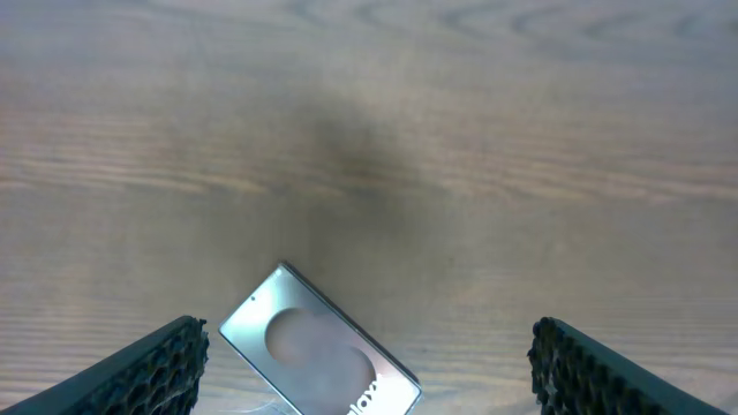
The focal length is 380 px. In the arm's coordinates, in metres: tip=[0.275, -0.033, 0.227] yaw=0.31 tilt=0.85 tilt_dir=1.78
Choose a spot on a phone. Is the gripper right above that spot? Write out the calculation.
Phone: pixel (329, 369)
Where the gripper would land: (338, 352)
Gap right in the picture ~ -0.006 m
Gap up in the picture ~ -0.014 m
Picture right, in the arm's axes = (cos(yaw), sin(yaw)) = (cos(0.31), sin(0.31)) = (0.952, 0.305)
Picture up, in the arm's axes = (-sin(yaw), cos(yaw)) = (-0.305, 0.952)
Move = gap right * picture right + gap up * picture up = -0.006 * (0.952, 0.305) + (-0.014) * (-0.305, 0.952) = (-0.001, -0.015) m
Target = tip + move = (0.275, -0.033) + (-0.001, -0.015) = (0.274, -0.048) m
Distance to move = sqrt((-0.001)**2 + (-0.015)**2) = 0.015 m
Lined up (within 0.02 m)? 0.015 < 0.02, so yes
